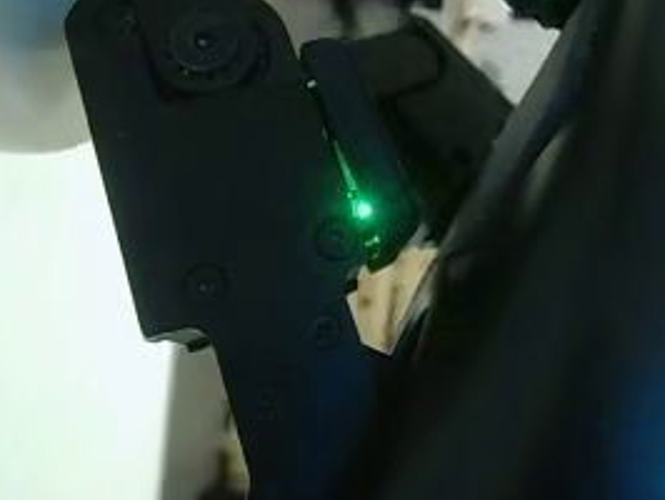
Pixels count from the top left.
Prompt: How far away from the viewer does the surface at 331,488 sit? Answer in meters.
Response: Approx. 0.074 m.

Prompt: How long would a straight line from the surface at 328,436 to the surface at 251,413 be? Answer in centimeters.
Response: Approx. 0.8 cm.

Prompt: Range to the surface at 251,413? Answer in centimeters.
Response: Approx. 7.5 cm.

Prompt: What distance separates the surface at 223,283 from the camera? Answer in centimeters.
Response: Approx. 7.7 cm.

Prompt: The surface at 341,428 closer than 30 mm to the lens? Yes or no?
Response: No.

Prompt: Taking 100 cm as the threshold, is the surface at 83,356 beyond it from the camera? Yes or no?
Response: No.

